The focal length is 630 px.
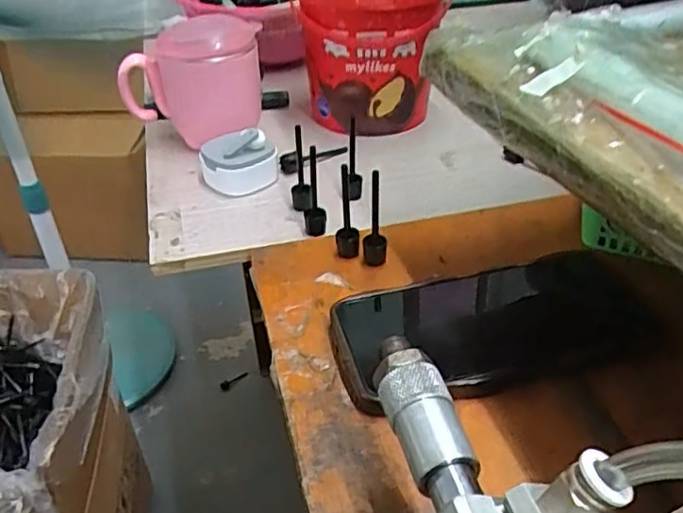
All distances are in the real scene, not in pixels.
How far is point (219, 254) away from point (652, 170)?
27.4 cm

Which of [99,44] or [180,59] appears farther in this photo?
[99,44]

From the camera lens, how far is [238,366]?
49.27 inches

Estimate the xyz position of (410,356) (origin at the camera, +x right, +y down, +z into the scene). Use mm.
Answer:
(25, 37, 229)

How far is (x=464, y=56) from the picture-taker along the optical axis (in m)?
0.31

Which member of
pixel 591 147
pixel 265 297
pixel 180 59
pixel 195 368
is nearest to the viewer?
pixel 591 147

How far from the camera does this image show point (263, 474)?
1077 mm

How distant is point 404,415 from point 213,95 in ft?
1.27

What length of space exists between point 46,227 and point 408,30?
844mm

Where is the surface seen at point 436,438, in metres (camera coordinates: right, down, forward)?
(0.031, 0.059, 0.203)

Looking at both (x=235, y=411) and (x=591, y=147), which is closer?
(x=591, y=147)

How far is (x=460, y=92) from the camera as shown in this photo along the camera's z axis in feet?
1.01

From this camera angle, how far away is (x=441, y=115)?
0.55 metres

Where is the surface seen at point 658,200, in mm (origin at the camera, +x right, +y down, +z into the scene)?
(100, -18, 198)

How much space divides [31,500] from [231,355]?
68.1 centimetres

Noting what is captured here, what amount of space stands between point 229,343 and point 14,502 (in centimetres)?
75.3

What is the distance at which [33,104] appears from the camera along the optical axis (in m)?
1.52

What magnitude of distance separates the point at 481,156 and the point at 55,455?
1.566 ft

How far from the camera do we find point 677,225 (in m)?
0.19

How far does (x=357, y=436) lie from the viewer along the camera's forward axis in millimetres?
292

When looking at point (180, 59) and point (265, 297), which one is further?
point (180, 59)

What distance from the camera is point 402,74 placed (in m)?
0.52

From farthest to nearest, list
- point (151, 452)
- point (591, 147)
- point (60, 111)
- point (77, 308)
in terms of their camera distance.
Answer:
point (60, 111) > point (151, 452) > point (77, 308) > point (591, 147)
